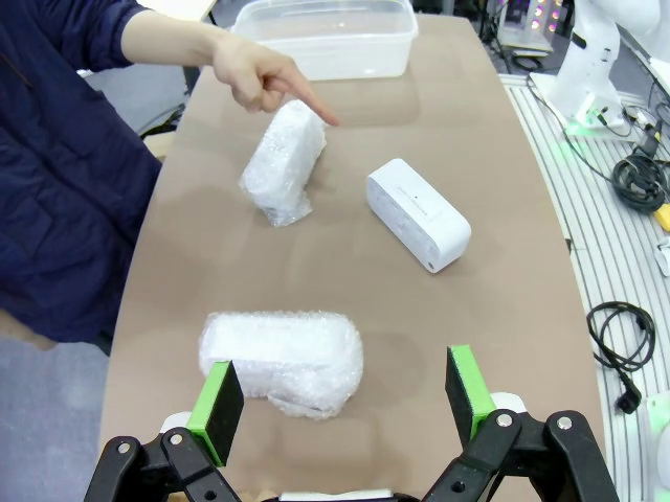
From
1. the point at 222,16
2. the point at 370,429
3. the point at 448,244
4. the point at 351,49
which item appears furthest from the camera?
the point at 222,16

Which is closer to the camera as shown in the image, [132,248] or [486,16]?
[132,248]

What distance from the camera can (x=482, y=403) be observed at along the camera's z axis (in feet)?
0.331

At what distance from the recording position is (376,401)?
379 mm

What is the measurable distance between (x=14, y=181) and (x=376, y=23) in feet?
2.294

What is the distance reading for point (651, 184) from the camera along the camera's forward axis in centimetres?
62.7

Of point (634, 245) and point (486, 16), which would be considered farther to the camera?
point (486, 16)

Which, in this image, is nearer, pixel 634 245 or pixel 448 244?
pixel 448 244

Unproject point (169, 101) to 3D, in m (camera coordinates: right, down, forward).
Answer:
(-1.060, -0.971, 2.079)

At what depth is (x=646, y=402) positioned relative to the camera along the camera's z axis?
0.452 metres

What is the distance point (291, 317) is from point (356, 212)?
0.641ft

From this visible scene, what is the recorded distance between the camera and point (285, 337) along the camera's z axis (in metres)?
0.336

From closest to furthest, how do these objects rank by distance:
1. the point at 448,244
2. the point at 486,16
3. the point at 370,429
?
the point at 370,429 → the point at 448,244 → the point at 486,16

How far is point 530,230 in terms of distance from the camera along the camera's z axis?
0.471 meters

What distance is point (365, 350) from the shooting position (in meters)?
0.407

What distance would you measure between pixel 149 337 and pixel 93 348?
1.295 m

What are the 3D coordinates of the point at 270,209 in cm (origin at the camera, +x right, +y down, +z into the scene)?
(-8.6, -6.0, 47.1)

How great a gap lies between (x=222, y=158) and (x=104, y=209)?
20.8 cm

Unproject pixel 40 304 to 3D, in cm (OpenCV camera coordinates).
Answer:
(-45.0, 7.1, 44.5)

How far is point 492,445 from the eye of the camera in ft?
0.268

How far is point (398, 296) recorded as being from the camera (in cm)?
43.6

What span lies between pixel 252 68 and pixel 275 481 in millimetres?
439

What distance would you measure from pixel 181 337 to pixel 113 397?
0.397ft
